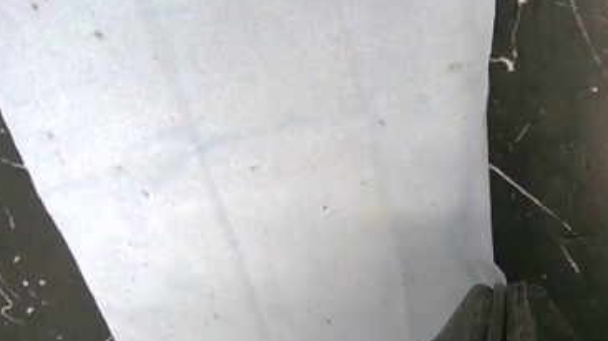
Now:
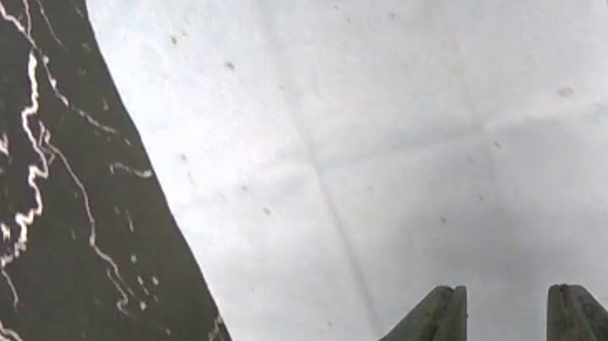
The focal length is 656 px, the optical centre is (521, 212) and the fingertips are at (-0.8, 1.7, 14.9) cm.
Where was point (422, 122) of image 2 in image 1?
[307, 97]
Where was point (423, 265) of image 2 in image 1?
[307, 254]
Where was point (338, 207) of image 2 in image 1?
[220, 189]
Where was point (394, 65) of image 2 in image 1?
[276, 35]
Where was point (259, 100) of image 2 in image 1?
[133, 72]
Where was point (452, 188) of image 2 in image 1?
[336, 171]
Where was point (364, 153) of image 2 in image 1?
[247, 130]
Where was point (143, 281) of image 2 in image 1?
[29, 284]
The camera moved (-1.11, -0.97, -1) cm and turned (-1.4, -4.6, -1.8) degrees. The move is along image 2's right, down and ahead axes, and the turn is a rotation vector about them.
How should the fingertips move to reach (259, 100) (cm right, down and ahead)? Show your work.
In image 1: (133, 72)
Lens distortion: small
Corrected for the turn = (133, 72) rotated by (1.4, 4.6, 1.8) degrees = (204, 51)
Parallax in x = 204 − 259 = -55 px
Pixels from centre = 204 − 521 = -317 px
Depth = (focal length × move right − pixels from centre × move ahead) ÷ parallax = (656 × (-1.11) − (-317) × (-1)) ÷ (-55) = (-728.16 − 317) ÷ (-55) = -1045.16 ÷ (-55) = 19.0 cm
Right of the camera = (x − centre x) × depth ÷ focal length = (259 − 521) × 19.0 ÷ 656 = -7.6 cm
Down from the camera = (y − centre y) × depth ÷ focal length = (100 − 212) × 19.0 ÷ 656 = -3.2 cm
From the fingertips = (right, down, depth) − fingertips = (-7.6, -3.2, 19.0) − (-0.8, 1.7, 14.9) = (-6.8, -4.9, 4.1) cm
Is that point where the fingertips would close? no
